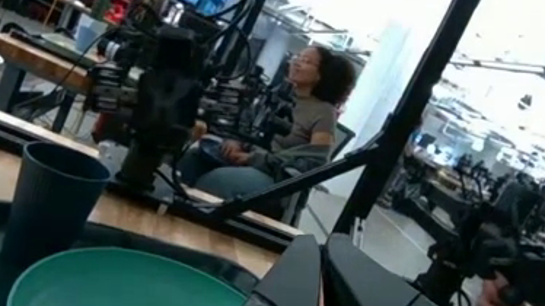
Prompt: Depth of the cup near column 53, row 210 from the viewer, in cm?
Response: about 43.4 cm

Prompt: Point column 118, row 35 and point column 296, row 260: which of them is farther from the lens?
Response: point column 118, row 35

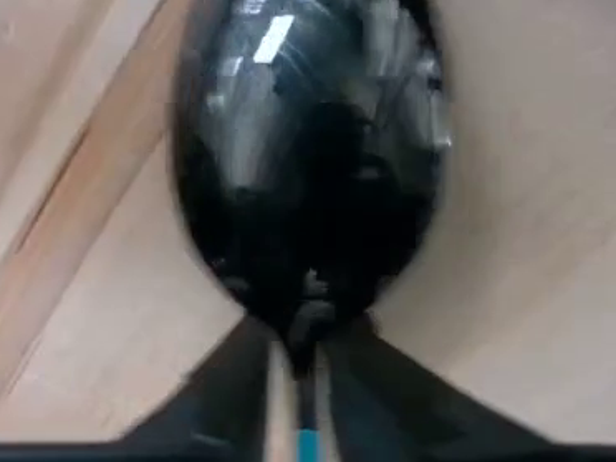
Prompt: Depth of the spoon near column 305, row 192 from the viewer, in cm?
Response: about 8.5 cm

Prompt: Point column 237, row 202 and point column 575, row 231: which of them is farther from the lens?
Response: point column 575, row 231

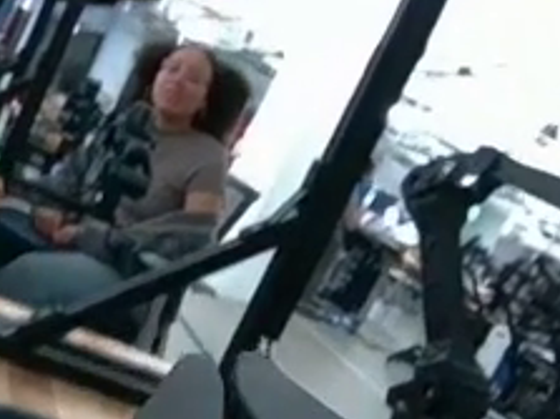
Prompt: Depth of point column 254, row 339 from the viewer, in cm?
Response: about 82.9 cm

Prompt: Point column 382, row 46 and point column 536, row 131: which of them is farther from the lens?
Response: point column 536, row 131

